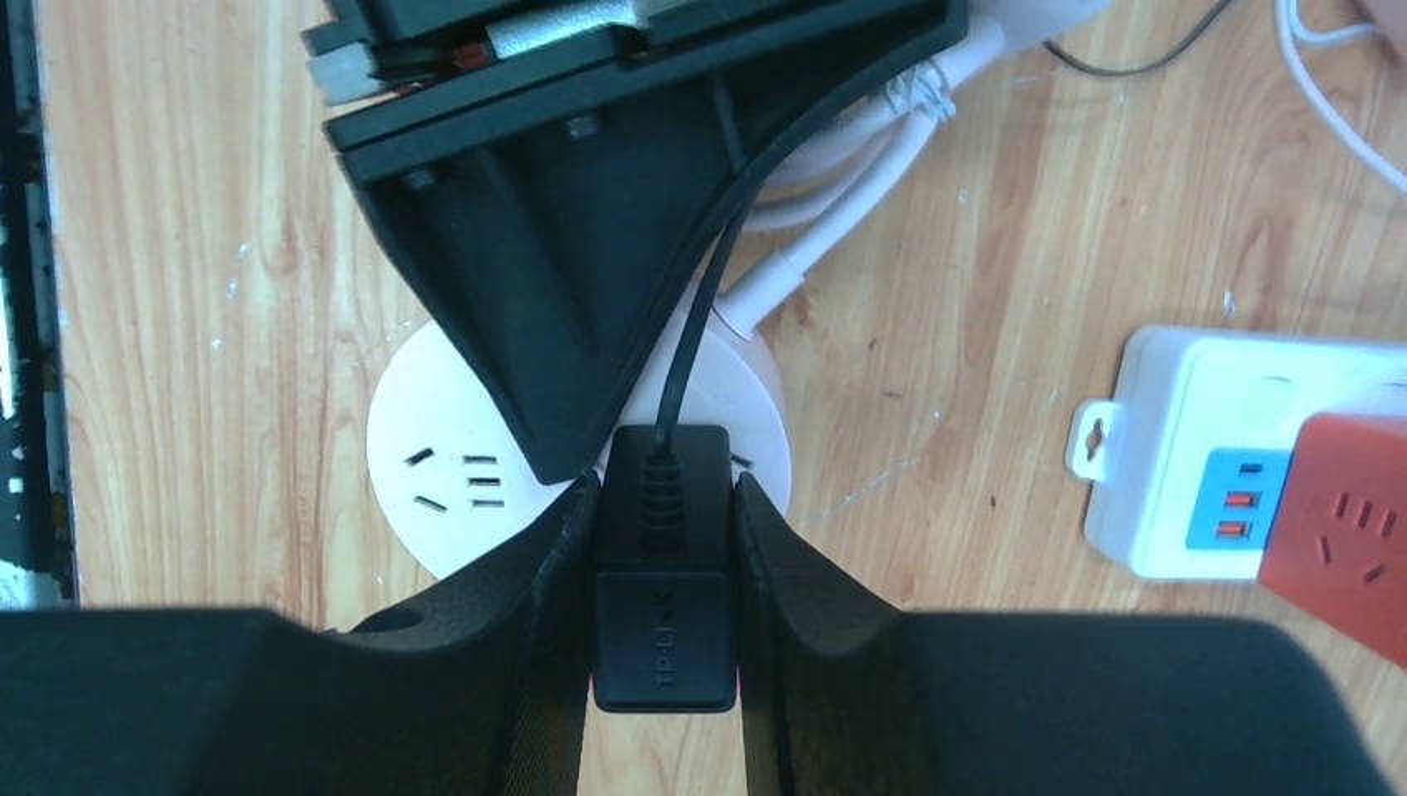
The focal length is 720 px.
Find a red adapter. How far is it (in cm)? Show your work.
Position in the image: (1336, 554)
Edge pixels: (1333, 415), (1333, 626)
Size in the image = 626 - 415 = 211 px
Real size: about 6.1 cm
Depth = focal length * real size / size in the image = 720 * 6.1 / 211 = 20.8 cm
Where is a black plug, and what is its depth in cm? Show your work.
Position in the image: (666, 604)
Edge pixels: (663, 456), (666, 711)
Size in the image = sqrt((666 - 663)^2 + (711 - 456)^2) = 255 px
Real size: about 4.4 cm
Depth = focal length * real size / size in the image = 720 * 4.4 / 255 = 12.4 cm
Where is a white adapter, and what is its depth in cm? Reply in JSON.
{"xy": [1180, 448], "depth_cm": 21.4}
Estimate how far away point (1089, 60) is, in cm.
21.1
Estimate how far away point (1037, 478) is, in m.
0.245
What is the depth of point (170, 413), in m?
0.202
